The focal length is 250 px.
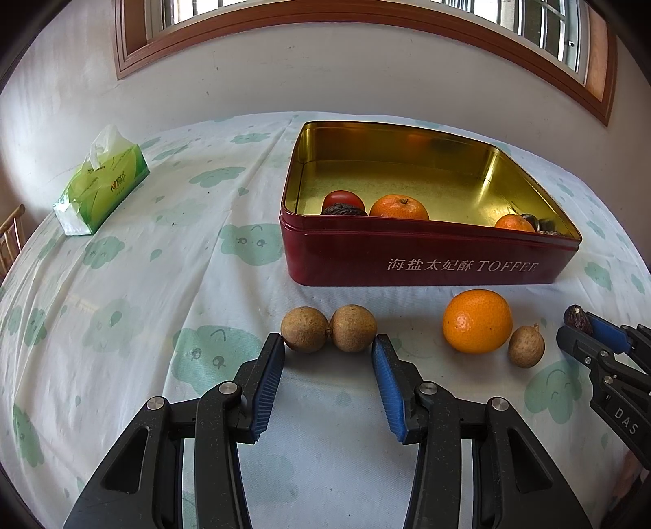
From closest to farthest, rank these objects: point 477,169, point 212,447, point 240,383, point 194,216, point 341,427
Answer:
point 212,447, point 240,383, point 341,427, point 194,216, point 477,169

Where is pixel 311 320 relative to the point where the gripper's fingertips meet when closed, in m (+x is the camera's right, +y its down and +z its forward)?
(-0.007, -0.014, -0.016)

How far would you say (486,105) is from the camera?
42.3 centimetres

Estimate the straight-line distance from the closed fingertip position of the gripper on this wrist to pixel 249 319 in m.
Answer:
0.046

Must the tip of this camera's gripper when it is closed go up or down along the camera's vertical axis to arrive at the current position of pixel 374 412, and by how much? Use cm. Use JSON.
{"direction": "down", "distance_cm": 3.1}

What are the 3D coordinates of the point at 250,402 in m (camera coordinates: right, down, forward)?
(-0.025, 0.041, 0.071)

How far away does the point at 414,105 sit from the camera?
47.1cm

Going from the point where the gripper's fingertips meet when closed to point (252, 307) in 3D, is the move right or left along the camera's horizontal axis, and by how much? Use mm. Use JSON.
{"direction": "left", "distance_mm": 44}

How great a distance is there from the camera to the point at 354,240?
0.126 meters

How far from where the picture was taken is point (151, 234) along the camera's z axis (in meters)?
0.189

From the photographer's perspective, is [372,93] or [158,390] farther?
[372,93]

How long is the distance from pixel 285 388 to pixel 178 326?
0.256ft

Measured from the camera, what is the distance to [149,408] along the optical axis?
0.058 metres

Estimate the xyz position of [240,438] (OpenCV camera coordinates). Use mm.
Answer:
(-27, 51, 63)

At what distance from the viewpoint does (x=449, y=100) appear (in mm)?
441

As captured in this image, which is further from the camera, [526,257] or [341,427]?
[526,257]

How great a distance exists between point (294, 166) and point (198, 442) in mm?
173

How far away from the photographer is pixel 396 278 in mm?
148

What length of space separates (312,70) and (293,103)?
9.9 cm

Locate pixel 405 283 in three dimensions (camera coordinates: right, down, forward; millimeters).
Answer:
(49, 5, 152)

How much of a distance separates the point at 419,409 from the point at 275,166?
0.269 m

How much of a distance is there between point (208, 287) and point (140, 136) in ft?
2.628

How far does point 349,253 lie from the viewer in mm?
133

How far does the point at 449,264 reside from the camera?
0.138 m

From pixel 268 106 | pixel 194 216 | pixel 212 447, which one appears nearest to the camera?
pixel 212 447

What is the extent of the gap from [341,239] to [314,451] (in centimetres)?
10.4

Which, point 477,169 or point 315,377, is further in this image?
point 477,169
